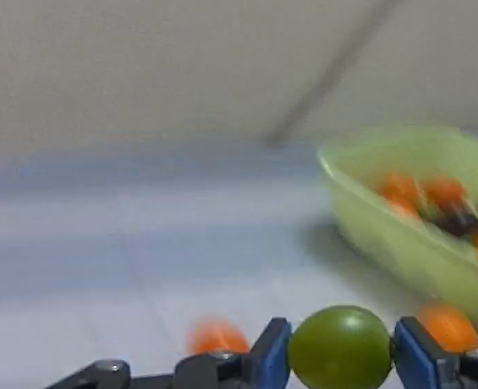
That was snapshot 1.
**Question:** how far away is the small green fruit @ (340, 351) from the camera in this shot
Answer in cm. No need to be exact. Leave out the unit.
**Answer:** 13

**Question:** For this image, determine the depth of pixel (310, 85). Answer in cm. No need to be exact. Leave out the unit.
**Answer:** 47

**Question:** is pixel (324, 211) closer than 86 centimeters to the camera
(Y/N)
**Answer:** Y.

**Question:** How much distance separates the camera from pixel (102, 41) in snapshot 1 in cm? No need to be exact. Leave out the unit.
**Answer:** 39

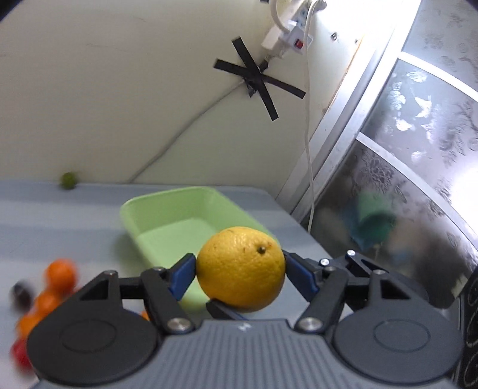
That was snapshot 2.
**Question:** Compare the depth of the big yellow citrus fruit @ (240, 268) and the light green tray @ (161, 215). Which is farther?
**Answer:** light green tray

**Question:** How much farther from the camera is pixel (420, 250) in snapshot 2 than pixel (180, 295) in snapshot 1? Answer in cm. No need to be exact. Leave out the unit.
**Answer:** 11

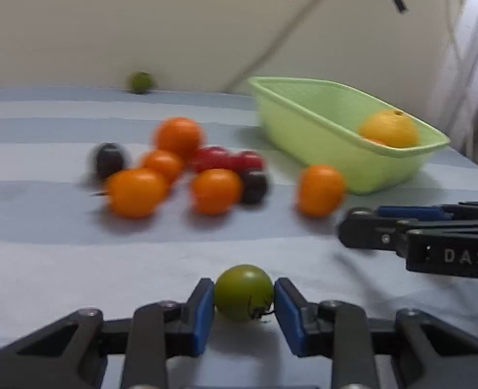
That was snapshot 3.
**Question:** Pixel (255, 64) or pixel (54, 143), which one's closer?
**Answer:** pixel (54, 143)

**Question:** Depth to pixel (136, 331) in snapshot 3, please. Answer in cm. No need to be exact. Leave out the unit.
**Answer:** 8

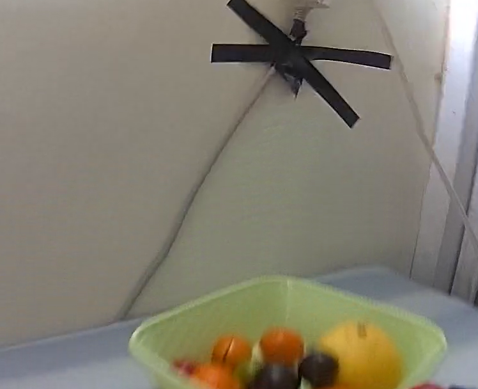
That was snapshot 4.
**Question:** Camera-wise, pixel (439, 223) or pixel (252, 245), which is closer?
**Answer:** pixel (252, 245)

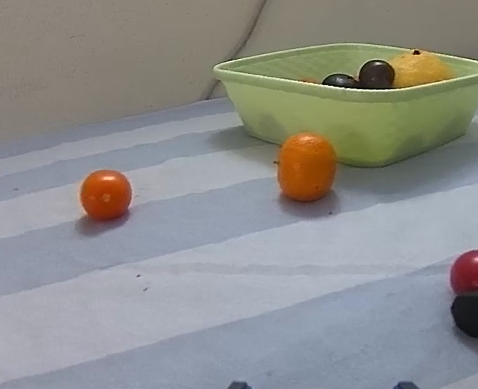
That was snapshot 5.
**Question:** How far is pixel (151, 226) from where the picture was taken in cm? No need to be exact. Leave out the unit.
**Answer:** 28

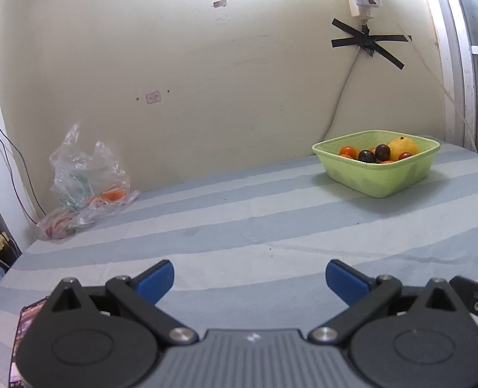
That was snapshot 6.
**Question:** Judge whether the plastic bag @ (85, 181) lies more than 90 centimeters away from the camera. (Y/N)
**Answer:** N.

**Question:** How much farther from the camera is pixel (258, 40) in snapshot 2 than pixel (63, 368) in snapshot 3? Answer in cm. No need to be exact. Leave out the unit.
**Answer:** 26

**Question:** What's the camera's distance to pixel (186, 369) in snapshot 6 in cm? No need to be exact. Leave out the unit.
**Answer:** 5

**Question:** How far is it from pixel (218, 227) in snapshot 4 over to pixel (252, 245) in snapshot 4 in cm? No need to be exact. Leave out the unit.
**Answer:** 5

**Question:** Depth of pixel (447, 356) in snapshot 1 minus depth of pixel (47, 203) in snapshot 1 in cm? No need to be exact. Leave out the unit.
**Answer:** -25

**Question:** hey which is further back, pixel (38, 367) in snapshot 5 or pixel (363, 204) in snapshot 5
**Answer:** pixel (363, 204) in snapshot 5

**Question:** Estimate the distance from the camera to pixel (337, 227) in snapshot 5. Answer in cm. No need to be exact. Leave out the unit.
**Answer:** 26

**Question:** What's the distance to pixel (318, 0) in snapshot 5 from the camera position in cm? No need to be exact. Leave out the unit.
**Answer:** 56

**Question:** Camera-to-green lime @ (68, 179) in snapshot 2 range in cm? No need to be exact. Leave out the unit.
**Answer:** 28

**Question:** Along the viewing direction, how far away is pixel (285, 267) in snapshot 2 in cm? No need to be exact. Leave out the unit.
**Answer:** 13

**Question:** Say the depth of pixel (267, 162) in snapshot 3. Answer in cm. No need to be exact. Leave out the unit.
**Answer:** 31

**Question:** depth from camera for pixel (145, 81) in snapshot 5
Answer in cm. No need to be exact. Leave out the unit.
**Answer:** 53

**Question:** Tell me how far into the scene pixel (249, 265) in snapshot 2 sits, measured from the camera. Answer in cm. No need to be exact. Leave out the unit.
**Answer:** 11

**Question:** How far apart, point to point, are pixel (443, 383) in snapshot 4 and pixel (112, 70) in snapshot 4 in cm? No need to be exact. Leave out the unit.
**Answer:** 38

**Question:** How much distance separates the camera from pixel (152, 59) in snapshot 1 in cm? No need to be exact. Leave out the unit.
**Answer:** 41

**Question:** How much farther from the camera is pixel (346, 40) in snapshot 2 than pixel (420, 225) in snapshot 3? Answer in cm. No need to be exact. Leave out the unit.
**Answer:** 22

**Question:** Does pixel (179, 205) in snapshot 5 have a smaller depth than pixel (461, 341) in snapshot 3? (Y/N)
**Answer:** N.

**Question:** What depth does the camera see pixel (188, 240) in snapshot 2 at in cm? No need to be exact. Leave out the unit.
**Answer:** 32

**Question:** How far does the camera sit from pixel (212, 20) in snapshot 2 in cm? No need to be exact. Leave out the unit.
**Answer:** 26

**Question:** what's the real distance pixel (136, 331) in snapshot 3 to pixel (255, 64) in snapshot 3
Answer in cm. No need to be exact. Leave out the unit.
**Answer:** 46

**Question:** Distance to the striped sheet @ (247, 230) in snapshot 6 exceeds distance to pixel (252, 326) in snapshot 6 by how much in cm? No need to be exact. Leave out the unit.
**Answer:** 13

